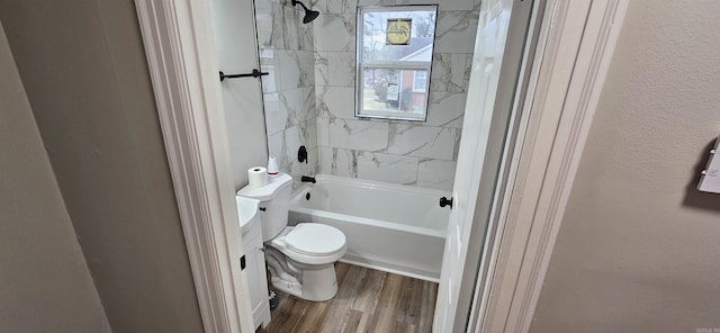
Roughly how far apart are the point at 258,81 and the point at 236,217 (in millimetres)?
1371

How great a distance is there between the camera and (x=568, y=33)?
1.45ft

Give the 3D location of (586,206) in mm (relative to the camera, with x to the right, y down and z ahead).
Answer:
(412, 73, 549)

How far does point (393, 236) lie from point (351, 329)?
0.66 metres

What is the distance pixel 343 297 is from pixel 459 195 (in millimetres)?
1273

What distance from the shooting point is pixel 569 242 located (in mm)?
582

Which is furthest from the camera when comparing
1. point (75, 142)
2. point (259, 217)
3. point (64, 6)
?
point (259, 217)

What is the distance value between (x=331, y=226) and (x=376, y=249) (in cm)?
39

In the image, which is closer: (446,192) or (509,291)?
(509,291)

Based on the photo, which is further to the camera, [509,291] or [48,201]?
[48,201]

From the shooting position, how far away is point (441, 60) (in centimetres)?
238

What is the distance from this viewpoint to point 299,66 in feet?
8.06

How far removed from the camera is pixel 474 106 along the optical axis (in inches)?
40.3

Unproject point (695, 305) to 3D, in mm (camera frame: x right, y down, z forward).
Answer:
(644, 266, 579)

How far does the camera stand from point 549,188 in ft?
1.74

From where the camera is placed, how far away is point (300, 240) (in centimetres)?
188

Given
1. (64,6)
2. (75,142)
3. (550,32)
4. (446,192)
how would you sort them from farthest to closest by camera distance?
(446,192)
(75,142)
(64,6)
(550,32)

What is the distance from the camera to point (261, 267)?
1.65 meters

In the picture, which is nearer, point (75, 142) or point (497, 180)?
point (497, 180)

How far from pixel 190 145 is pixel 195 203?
149mm

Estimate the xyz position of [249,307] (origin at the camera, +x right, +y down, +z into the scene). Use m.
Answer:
(-0.37, 0.47, 1.02)

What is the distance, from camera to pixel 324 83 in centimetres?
274

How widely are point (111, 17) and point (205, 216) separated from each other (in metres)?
0.46
